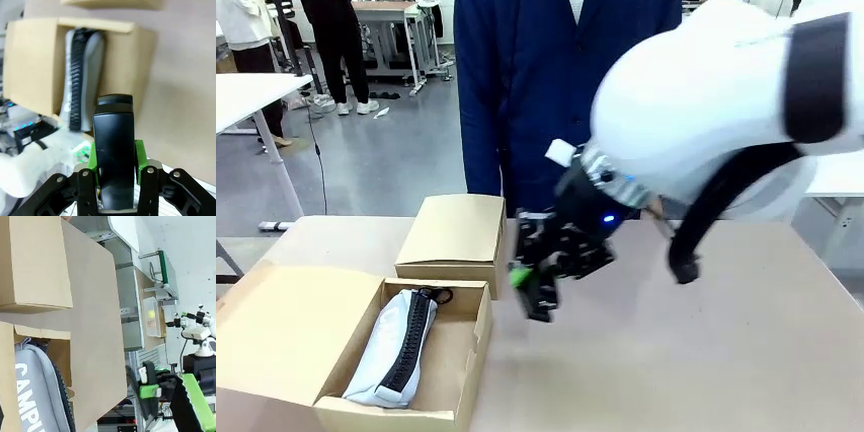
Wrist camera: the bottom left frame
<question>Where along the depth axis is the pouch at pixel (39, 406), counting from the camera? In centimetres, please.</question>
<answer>47.5 cm</answer>
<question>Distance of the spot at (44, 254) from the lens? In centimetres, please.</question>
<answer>51.8 cm</answer>
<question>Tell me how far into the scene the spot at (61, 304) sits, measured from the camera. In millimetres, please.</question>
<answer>553 mm</answer>
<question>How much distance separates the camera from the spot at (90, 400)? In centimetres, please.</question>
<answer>87.8 cm</answer>
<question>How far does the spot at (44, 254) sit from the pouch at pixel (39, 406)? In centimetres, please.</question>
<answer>26.0 cm</answer>
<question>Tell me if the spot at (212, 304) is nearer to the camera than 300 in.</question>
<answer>yep</answer>
